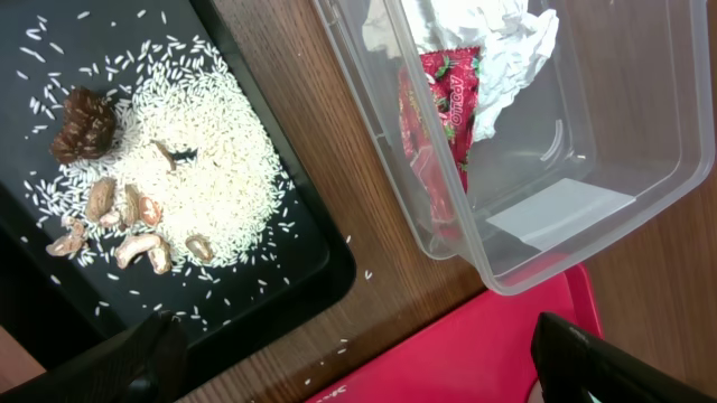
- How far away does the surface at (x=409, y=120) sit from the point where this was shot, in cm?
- Approx. 26.6 centimeters.
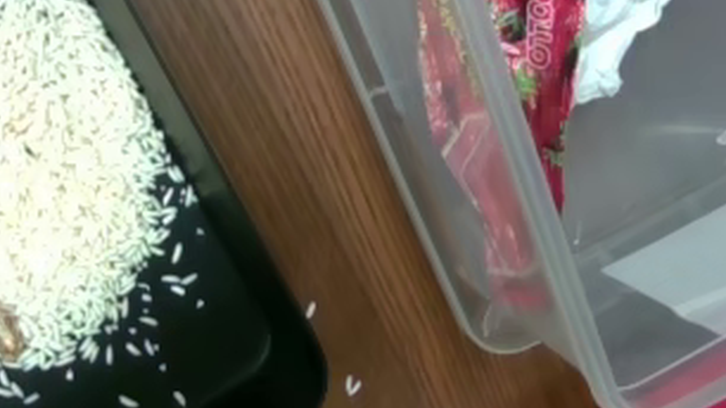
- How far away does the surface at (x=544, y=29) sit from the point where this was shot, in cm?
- Approx. 26.2 centimeters.
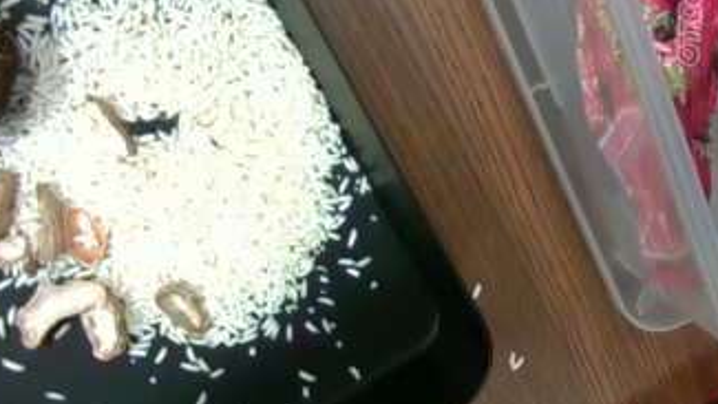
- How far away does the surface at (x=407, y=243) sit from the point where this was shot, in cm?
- Approx. 27.4 centimeters.
